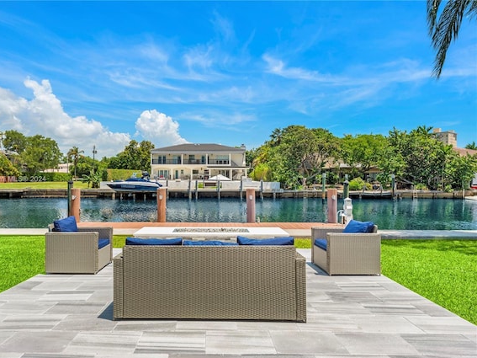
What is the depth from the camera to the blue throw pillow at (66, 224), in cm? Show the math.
Edges: (53, 224), (76, 224)
Real size across the view ≈ 35.6 cm
Size in the image = 76 - 53 = 23 px
Focal length ≈ 360 px
Depth = focal length * real size / size in the image = 360 * 35.6 / 23 = 557.2 cm
